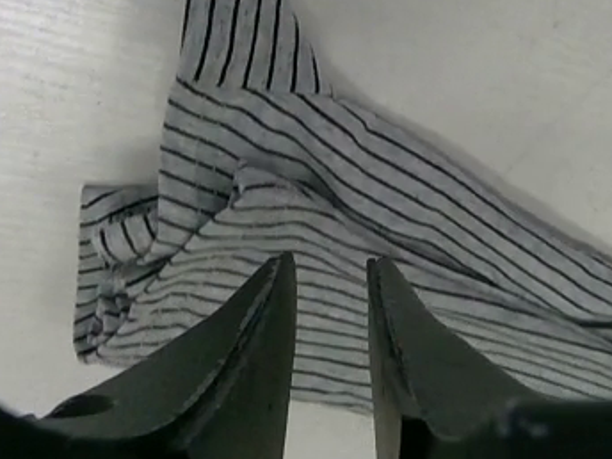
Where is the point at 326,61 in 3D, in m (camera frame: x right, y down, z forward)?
(0.006, -0.049, 0.202)

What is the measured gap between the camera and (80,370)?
0.26 m

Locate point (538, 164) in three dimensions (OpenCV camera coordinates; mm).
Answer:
(79, -22, 232)

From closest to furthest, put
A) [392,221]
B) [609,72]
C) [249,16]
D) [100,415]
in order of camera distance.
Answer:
[100,415]
[249,16]
[609,72]
[392,221]

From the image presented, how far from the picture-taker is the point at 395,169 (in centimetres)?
22.6

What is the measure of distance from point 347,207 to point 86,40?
9.5cm

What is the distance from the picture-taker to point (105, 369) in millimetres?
262

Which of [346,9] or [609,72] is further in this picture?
[609,72]

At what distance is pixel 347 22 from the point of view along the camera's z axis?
0.642 ft

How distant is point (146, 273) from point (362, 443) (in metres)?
0.13

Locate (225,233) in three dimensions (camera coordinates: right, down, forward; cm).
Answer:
(-2.6, 0.1, 22.8)

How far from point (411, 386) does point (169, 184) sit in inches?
5.98

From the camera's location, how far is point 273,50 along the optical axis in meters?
0.20

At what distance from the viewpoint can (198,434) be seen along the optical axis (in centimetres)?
6.4

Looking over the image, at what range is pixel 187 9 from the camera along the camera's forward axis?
18.8 centimetres

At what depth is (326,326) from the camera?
262 mm

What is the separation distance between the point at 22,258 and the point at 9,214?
0.057ft

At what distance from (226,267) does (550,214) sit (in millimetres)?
115

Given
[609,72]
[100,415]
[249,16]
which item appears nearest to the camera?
[100,415]

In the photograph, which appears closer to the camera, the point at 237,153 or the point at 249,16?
the point at 249,16

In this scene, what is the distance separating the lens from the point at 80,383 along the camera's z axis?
0.869 feet

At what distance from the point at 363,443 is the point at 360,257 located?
0.10 metres

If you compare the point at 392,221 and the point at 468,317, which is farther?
the point at 468,317
